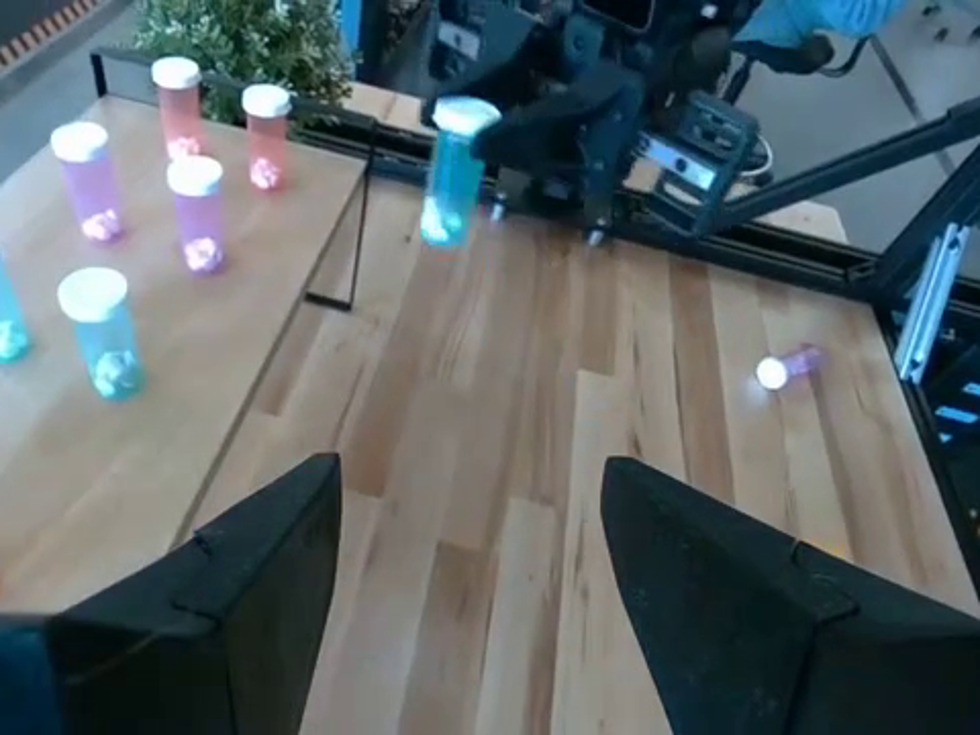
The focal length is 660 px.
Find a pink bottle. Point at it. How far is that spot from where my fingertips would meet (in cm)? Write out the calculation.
Where the fingertips would meet: pixel (486, 488), depth: about 11.0 cm
Pink bottle: pixel (78, 141), depth: about 34.0 cm
Ahead = object depth - fingertip depth = 34.0 - 11.0 = 23.0 cm
Right of the fingertips: about -18.9 cm
Down from the fingertips: about -13.9 cm
Total distance = sqrt(ahead^2 + right^2 + down^2) = sqrt(23.0^2 + (-18.9)^2 + (-13.9)^2) = 32.9 cm
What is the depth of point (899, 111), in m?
2.999
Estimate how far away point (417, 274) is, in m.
0.628
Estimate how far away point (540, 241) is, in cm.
69.2
